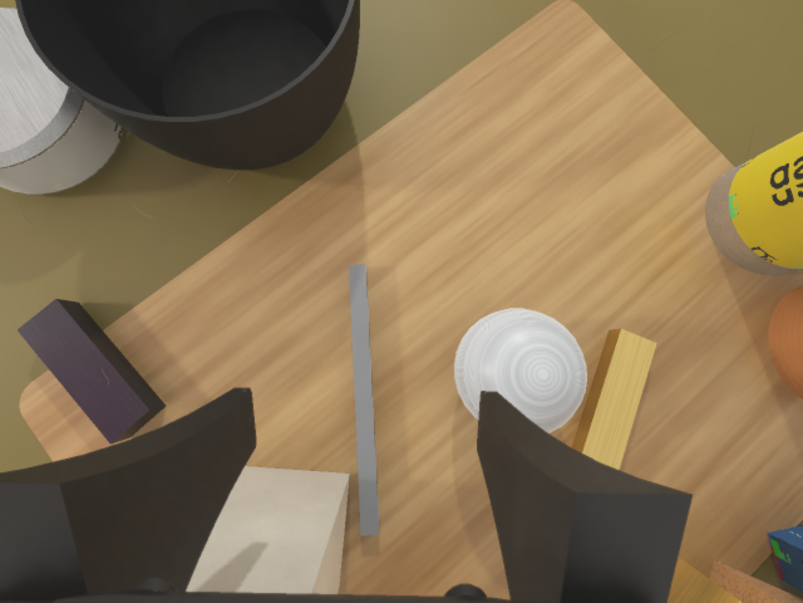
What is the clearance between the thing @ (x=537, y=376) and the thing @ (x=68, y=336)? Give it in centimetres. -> 14.4
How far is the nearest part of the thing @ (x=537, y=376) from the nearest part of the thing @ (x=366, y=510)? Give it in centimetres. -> 4.2
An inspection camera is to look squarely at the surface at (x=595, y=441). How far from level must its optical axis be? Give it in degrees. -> 90
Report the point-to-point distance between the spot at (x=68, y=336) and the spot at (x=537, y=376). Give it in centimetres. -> 21.6
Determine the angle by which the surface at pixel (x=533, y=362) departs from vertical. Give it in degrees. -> 80
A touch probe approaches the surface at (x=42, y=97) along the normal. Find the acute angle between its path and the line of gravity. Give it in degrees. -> 0
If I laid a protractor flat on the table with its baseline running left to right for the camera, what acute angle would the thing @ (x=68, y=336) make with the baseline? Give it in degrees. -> 47
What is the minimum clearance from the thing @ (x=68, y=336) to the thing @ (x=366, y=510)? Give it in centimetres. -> 9.6
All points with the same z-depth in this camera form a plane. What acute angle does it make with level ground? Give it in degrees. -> 8
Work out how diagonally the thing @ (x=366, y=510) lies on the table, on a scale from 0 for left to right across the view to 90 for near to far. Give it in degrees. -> 86
